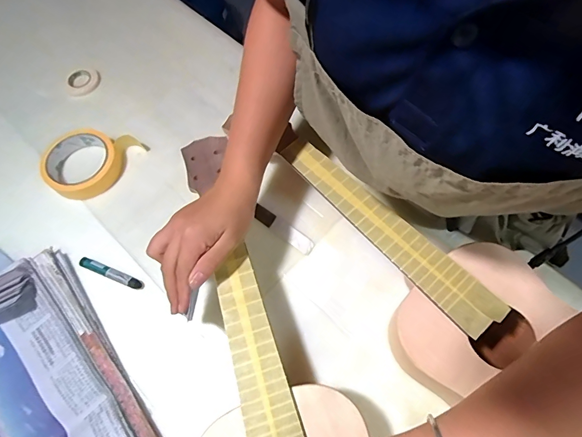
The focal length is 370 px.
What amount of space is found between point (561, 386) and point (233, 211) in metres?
0.279

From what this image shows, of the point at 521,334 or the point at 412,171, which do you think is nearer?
the point at 412,171

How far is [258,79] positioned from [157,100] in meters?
0.244

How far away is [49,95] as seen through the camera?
23.81 inches

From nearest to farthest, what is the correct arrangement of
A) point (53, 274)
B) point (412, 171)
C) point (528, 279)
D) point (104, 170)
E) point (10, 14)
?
point (412, 171), point (528, 279), point (53, 274), point (104, 170), point (10, 14)

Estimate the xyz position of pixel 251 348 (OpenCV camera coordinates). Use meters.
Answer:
(-0.036, 0.118, 0.340)

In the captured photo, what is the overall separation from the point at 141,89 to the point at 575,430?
23.91 inches

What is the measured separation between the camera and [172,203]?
0.505 metres

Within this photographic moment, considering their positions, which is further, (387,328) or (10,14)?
(10,14)

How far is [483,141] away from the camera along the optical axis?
0.184 metres

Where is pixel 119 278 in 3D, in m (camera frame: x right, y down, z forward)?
(-0.197, 0.069, 0.435)

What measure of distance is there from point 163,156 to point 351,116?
353mm

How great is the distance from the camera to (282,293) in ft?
1.392

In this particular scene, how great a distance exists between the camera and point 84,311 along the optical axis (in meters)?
0.423

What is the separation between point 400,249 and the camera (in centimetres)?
37.2

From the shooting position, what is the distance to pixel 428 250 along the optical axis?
1.207ft

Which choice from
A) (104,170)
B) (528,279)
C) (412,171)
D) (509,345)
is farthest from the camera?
(104,170)

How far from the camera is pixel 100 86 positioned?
0.560 meters

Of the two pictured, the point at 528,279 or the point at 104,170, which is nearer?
the point at 528,279

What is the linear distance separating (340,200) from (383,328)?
14.5 cm

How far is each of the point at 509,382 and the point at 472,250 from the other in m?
0.149

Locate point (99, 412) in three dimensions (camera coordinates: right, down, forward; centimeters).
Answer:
(-18.9, 19.2, 37.4)

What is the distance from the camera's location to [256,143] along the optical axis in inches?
14.77
